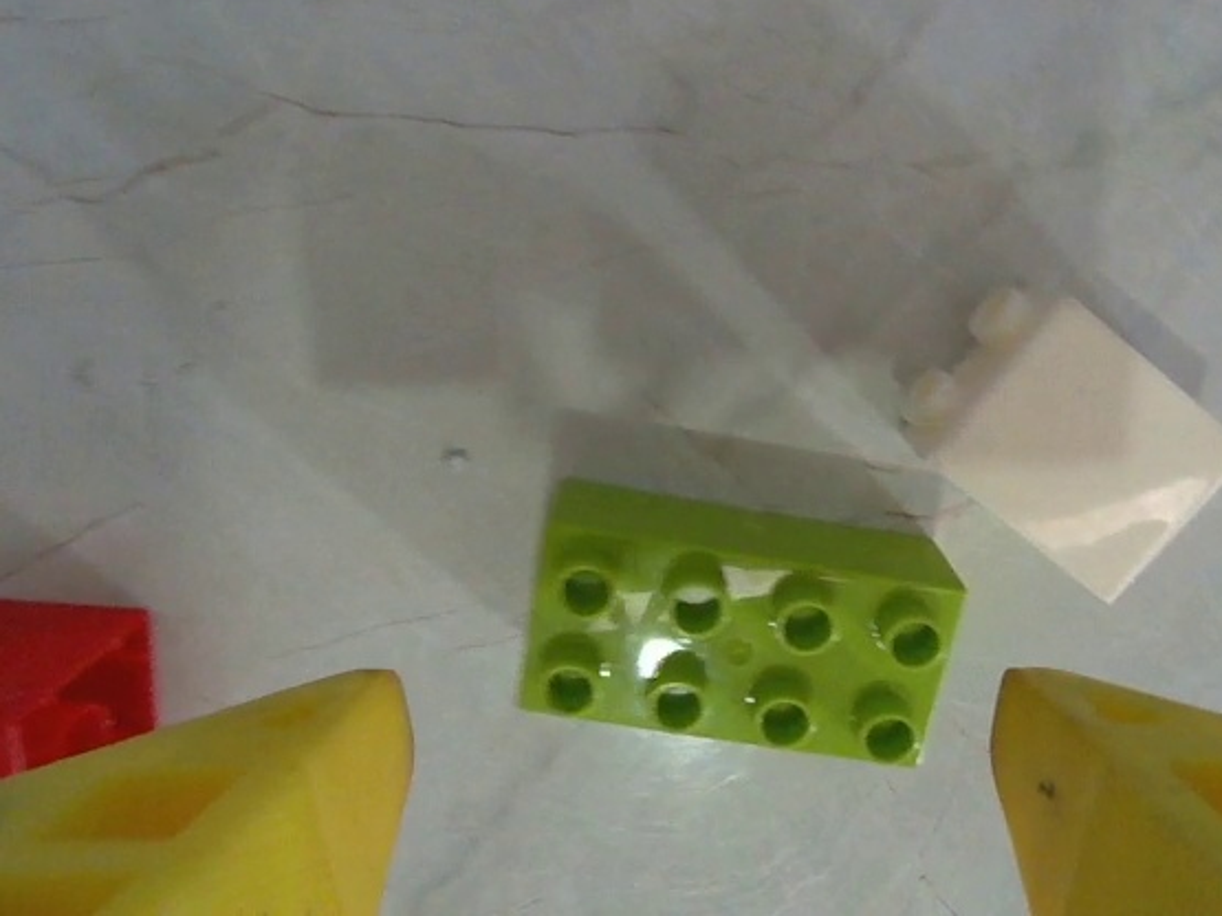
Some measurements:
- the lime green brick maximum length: 62 millimetres
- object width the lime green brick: 35 millimetres
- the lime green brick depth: 129 millimetres
